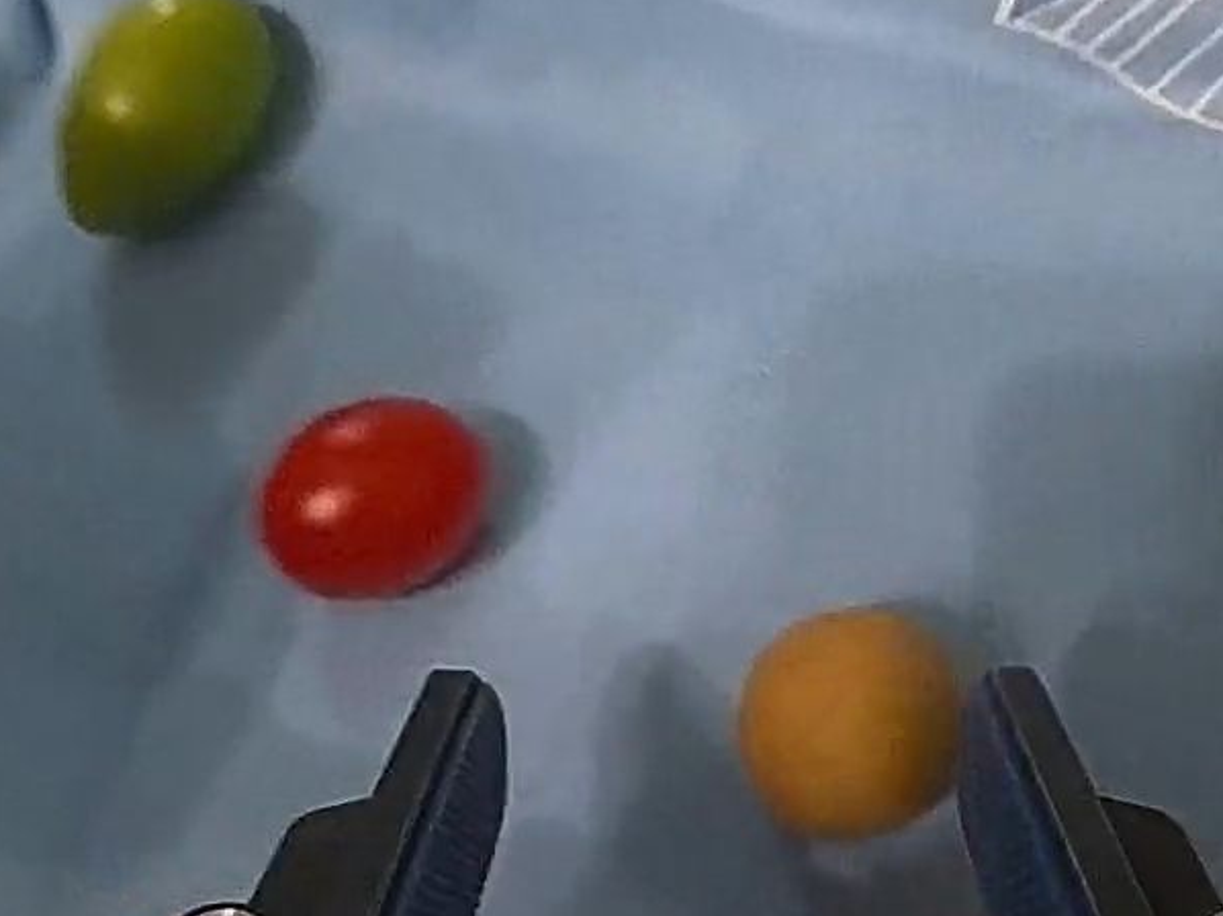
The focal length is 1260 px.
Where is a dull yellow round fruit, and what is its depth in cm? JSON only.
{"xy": [847, 704], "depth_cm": 12.9}
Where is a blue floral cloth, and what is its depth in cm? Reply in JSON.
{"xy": [1086, 29], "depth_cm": 17.3}
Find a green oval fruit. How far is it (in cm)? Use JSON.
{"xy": [178, 76], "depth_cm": 18.1}
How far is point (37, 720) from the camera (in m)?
0.154
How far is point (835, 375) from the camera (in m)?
0.171
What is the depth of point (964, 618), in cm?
15.3
